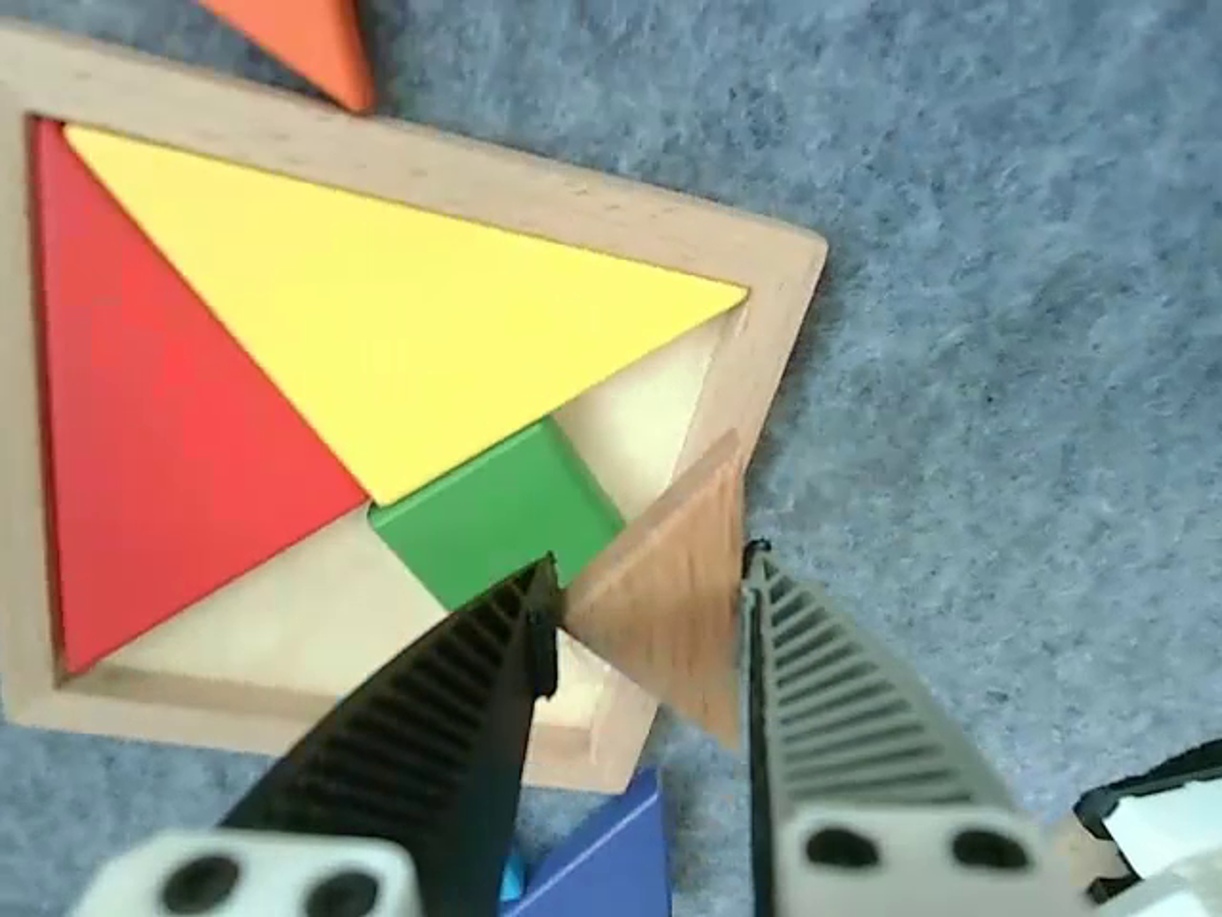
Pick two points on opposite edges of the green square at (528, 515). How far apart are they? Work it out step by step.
Actual size ~ 3.6 cm
Opposite edges: (412, 574), (596, 481)
Apparent size = sqrt((596 - 412)**2 + (574 - 481)**2) = 206 px
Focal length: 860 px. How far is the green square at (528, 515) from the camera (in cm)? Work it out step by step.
Depth = focal length * actual size / apparent size = 860 * 3.6 / 206 = 15.0 cm
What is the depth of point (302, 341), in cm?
12.9
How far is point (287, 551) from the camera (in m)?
0.156
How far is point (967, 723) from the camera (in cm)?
19.3
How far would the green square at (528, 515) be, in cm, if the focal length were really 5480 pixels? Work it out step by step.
Depth = focal length * actual size / apparent size = 5480 * 3.6 / 206 = 95.8 cm
